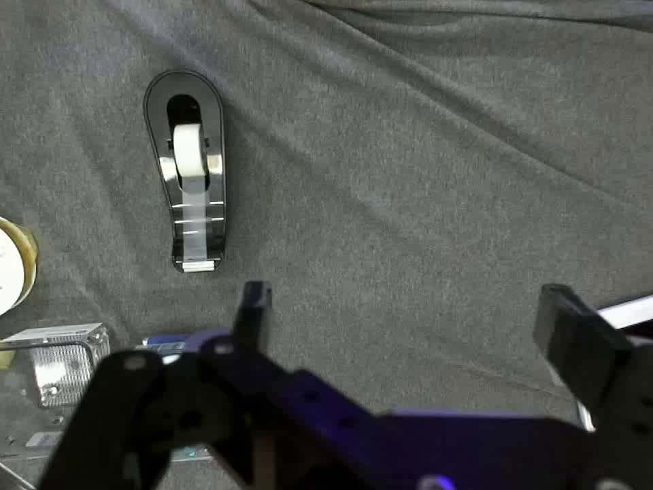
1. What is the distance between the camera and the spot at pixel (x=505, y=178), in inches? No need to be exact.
19
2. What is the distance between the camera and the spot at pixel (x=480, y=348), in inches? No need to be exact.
20
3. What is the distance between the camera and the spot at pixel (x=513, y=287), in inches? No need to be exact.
20
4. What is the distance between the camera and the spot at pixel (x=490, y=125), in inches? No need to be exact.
19
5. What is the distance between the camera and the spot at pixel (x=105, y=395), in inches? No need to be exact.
4
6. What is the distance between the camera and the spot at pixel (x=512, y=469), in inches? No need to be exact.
3
